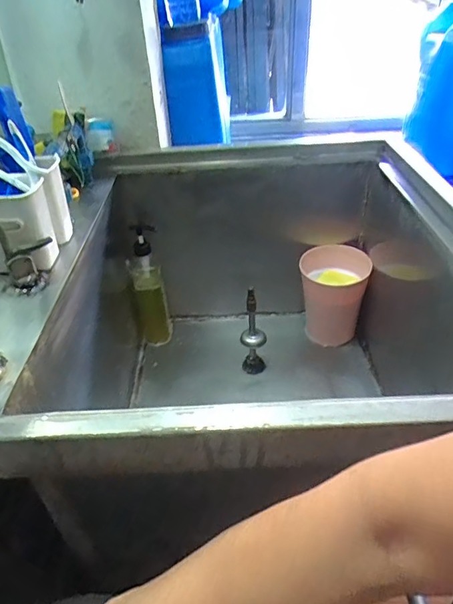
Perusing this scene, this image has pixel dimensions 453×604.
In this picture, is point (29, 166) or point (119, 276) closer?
point (29, 166)

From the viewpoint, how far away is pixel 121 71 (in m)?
0.876

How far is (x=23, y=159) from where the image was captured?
56.9 cm

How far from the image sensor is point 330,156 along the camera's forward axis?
36.72 inches

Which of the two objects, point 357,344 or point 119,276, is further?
point 357,344

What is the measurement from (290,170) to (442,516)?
2.733 ft

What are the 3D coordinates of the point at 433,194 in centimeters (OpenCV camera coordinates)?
(33.4, -17.4, 72.6)

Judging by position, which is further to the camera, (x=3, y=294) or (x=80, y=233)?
(x=80, y=233)

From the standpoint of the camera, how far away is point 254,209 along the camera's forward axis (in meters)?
1.063

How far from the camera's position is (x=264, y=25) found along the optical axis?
1.964 m

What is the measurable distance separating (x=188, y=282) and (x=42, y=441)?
2.788 ft

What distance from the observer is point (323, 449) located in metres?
0.360

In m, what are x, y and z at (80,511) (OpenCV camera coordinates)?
(-0.165, 0.237, 0.511)

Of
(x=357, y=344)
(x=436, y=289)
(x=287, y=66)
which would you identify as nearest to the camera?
(x=436, y=289)

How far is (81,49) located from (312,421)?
0.838m

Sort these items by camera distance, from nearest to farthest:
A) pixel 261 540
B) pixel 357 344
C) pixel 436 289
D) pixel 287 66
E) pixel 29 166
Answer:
1. pixel 261 540
2. pixel 29 166
3. pixel 436 289
4. pixel 357 344
5. pixel 287 66

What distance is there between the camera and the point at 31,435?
1.162 ft

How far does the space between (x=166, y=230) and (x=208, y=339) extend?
0.915ft

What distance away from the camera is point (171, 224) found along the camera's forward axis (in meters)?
1.057

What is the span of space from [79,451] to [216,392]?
0.599 m

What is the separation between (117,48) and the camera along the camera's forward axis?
2.787ft

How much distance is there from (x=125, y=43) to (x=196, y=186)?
0.297m

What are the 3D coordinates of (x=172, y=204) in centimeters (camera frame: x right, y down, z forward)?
(-12.1, -22.0, 101.4)
